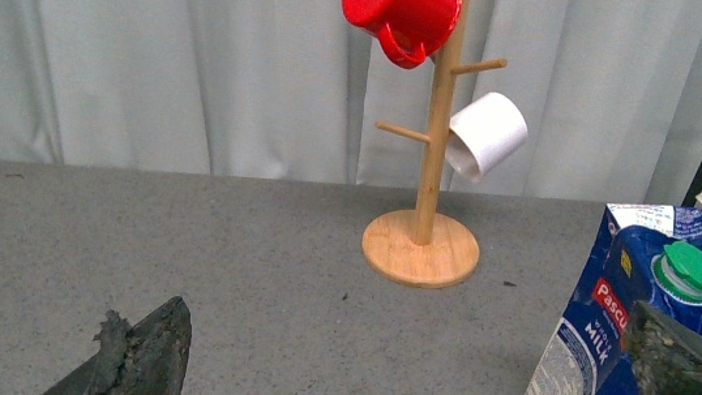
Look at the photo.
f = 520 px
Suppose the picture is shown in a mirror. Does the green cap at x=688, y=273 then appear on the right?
No.
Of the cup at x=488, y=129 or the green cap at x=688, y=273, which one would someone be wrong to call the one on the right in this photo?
The cup.
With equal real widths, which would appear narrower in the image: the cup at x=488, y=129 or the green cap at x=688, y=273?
The cup.
